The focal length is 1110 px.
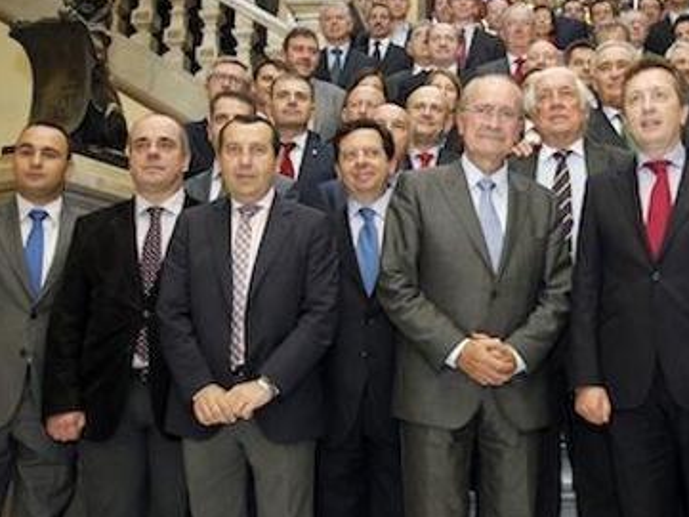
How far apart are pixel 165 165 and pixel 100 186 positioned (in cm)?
60

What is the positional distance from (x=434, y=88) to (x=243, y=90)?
0.80m

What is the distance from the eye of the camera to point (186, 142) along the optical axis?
3.35m

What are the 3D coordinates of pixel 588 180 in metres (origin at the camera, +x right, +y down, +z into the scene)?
(0.63, -0.20, 2.79)

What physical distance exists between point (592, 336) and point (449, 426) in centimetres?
43

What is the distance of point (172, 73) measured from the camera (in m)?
6.84

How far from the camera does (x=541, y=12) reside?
690 cm

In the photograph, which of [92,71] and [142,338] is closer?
[142,338]

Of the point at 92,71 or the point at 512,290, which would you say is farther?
the point at 92,71

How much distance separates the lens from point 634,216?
2661 millimetres

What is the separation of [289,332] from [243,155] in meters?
0.50

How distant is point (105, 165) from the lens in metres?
3.97

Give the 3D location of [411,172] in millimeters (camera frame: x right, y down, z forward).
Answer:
(181, -231, 2982)

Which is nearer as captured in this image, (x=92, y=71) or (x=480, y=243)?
(x=480, y=243)

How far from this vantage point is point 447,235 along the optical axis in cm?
287

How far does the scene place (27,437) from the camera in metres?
3.24

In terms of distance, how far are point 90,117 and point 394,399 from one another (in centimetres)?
181

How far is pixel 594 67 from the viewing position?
4453mm

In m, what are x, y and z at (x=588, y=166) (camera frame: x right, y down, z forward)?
(0.74, -0.28, 3.31)

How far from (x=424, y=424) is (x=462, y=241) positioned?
1.56 ft

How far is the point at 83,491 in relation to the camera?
3.22 m
